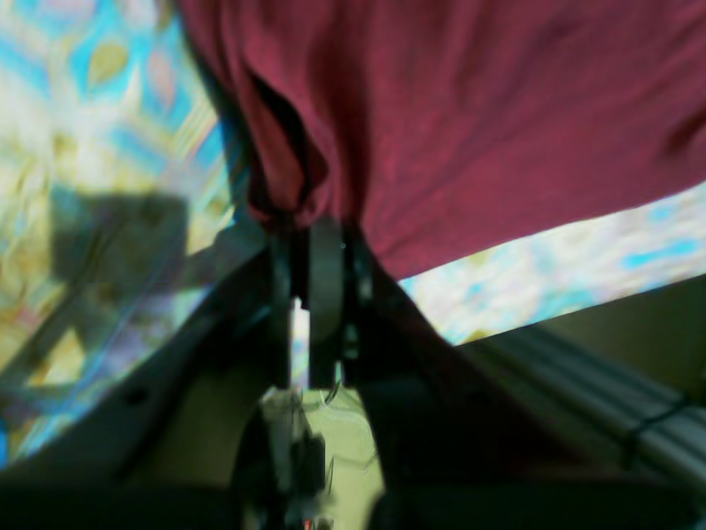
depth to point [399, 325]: 8.1cm.
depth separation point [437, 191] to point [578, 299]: 6.6cm.
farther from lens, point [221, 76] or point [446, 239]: Point [446, 239].
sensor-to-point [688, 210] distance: 24.1cm.
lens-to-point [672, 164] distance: 20.7cm.
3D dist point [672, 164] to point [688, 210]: 5.2cm.
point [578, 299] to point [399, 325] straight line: 18.9cm.
